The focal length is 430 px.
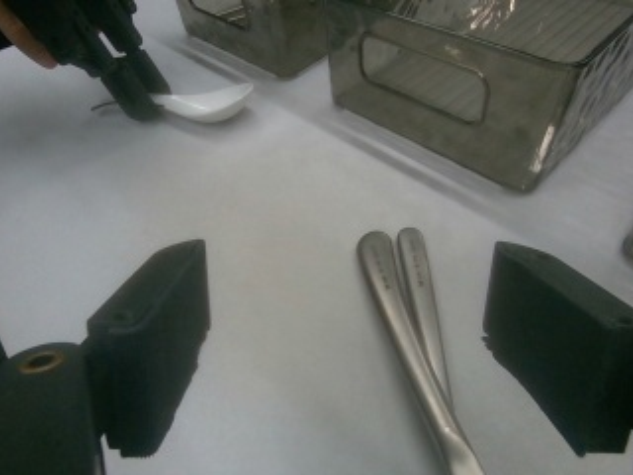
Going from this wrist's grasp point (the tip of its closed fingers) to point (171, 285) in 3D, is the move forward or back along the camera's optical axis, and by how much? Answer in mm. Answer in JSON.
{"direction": "back", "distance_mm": 35}

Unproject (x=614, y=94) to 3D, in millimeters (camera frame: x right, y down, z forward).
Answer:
(172, -83, 250)

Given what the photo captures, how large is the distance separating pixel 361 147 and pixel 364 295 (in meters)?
0.11

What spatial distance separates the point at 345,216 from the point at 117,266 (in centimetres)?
12.7

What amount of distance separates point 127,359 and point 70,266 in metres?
0.20

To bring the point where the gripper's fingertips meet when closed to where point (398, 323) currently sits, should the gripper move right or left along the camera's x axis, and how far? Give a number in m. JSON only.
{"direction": "right", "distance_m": 0.029}

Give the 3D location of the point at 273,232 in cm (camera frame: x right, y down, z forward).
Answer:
(-2.3, -0.3, 23.6)

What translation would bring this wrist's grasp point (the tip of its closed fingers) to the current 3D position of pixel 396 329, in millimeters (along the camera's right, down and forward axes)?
(28, 33, 74)

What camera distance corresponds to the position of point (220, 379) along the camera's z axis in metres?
0.18

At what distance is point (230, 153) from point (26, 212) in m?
0.13

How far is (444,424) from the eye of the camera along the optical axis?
0.513 ft

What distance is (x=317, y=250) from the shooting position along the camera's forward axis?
0.23 meters

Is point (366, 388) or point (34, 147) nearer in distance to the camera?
point (366, 388)

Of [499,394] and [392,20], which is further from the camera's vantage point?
[392,20]

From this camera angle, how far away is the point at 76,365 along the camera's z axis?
62 millimetres

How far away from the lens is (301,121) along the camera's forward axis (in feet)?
0.98

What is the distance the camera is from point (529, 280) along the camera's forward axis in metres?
0.09

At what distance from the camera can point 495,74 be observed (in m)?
0.20

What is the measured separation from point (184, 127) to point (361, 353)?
21.1 cm

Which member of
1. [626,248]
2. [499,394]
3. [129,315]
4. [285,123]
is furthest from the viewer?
[285,123]

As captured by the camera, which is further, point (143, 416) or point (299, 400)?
point (299, 400)

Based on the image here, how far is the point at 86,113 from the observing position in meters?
0.33

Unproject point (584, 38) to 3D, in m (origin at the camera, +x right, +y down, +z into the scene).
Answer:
(0.203, -0.151, 0.327)

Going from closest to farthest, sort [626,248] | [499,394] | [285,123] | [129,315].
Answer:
[129,315] → [499,394] → [626,248] → [285,123]

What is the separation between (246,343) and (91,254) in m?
0.11

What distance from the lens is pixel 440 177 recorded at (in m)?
0.25

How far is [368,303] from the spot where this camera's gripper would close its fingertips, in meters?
0.10
